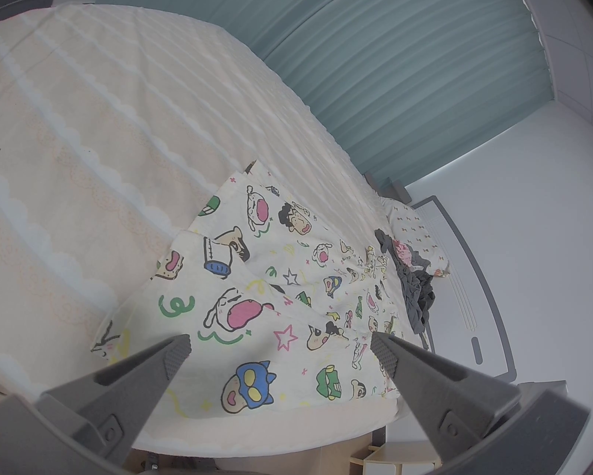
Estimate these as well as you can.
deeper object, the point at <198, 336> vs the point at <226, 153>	the point at <226, 153>
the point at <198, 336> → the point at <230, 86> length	50.2 cm
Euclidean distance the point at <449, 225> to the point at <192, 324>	173.4 cm
